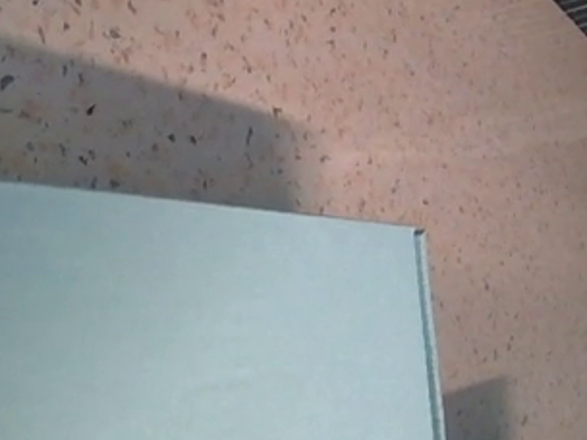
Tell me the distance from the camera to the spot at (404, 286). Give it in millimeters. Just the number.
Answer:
206
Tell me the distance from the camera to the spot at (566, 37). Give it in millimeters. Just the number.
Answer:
583
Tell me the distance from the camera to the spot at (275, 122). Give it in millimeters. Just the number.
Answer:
240
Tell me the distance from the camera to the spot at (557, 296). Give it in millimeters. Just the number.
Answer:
467
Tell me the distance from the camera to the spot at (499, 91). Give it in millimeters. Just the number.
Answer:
429
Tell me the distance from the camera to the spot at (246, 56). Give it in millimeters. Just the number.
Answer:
231
